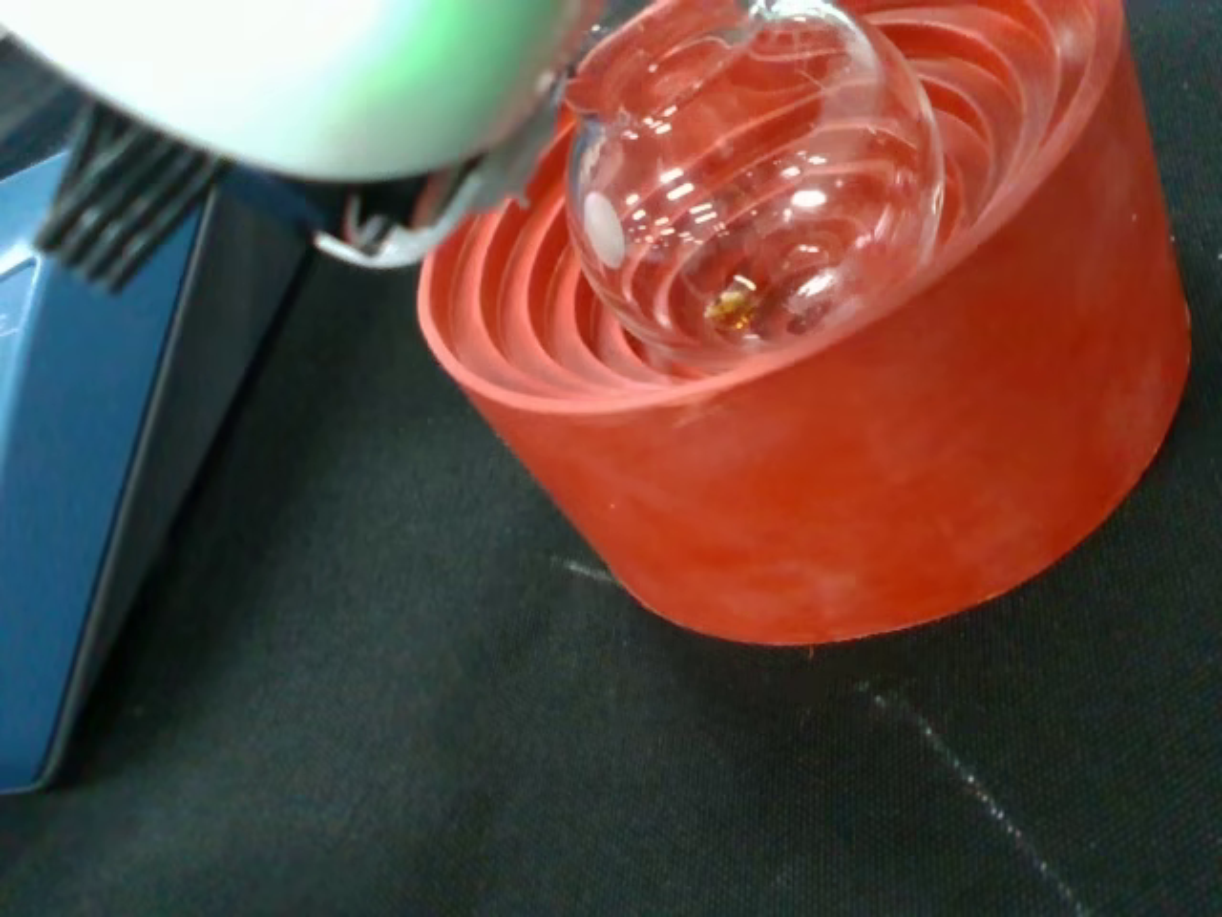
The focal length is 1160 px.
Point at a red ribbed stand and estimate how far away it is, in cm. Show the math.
Pixel: (875, 476)
Edge pixels: (530, 467), (1160, 197)
Size in the image = sqrt((1160 - 530)**2 + (467 - 197)**2) = 685 px
True size ~ 8.1 cm
Distance = focal length * true size / size in the image = 1160 * 8.1 / 685 = 13.7 cm
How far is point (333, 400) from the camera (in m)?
0.252
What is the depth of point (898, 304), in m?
0.114
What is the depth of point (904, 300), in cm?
11.4
